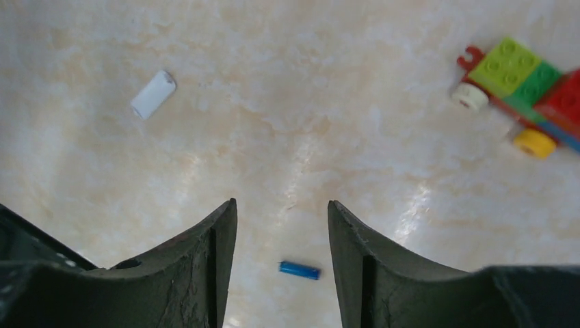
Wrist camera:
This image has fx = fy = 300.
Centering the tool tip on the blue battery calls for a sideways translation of 0.013 m to the right.
